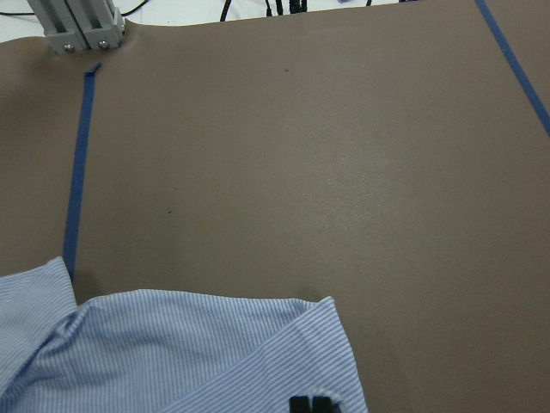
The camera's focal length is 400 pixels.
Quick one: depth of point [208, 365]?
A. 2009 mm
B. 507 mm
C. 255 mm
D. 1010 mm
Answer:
C
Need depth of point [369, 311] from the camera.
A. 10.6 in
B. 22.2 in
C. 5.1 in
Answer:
A
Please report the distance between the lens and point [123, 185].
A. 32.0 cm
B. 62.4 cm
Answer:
A
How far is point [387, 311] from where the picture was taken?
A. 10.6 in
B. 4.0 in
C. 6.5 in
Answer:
A
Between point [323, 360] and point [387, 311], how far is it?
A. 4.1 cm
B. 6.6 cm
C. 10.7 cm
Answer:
B
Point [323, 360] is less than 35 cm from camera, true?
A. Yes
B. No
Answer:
A
